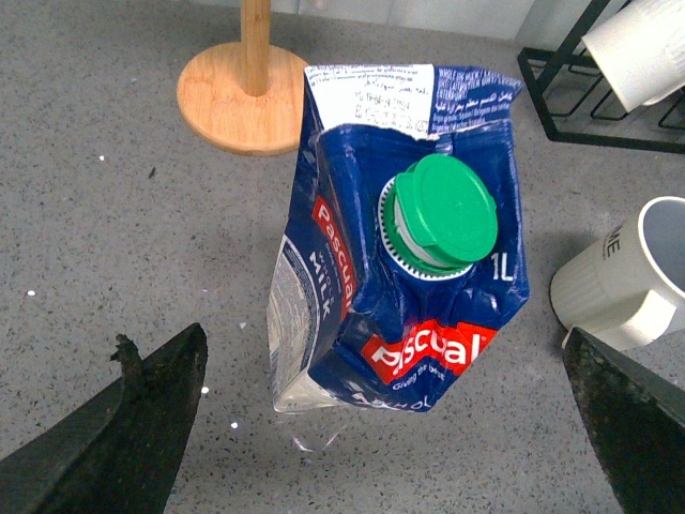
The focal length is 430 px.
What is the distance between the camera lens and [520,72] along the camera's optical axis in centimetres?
49.0

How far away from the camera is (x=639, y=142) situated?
1.497ft

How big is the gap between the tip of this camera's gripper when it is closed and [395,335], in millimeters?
11

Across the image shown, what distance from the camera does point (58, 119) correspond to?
0.337m

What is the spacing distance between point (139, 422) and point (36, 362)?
0.761ft

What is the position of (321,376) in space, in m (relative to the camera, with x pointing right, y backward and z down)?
(-0.008, -0.161, 0.042)

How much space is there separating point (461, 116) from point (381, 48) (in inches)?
15.23

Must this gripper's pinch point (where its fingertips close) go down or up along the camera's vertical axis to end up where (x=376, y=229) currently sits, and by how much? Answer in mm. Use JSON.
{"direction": "up", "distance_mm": 27}

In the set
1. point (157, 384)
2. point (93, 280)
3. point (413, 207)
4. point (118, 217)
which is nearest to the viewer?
point (157, 384)

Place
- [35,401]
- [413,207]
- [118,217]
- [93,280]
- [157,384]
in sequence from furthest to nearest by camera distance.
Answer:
[118,217]
[93,280]
[35,401]
[413,207]
[157,384]

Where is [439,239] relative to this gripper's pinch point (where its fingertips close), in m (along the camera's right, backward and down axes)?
(0.013, -0.001, -0.024)

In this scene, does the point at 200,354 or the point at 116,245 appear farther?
the point at 116,245

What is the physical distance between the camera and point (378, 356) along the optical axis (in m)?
0.122

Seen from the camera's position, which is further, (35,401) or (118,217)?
(118,217)

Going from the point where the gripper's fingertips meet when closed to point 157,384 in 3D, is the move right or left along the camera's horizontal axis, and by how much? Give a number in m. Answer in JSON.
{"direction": "left", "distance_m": 0.044}

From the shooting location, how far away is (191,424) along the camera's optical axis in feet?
0.307

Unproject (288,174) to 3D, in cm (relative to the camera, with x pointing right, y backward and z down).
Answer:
(-4.4, -35.4, -7.4)

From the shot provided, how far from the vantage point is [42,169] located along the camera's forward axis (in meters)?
0.313

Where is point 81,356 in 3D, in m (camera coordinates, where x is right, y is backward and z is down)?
(-0.158, -0.257, 0.056)

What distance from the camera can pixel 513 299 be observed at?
117mm

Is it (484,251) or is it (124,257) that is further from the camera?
(124,257)

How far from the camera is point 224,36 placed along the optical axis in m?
0.420

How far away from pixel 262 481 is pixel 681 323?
27.4cm

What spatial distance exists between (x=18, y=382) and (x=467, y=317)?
0.258 metres

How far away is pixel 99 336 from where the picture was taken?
265 millimetres

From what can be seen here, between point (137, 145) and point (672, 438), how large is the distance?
367 millimetres

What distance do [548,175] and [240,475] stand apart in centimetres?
37.5
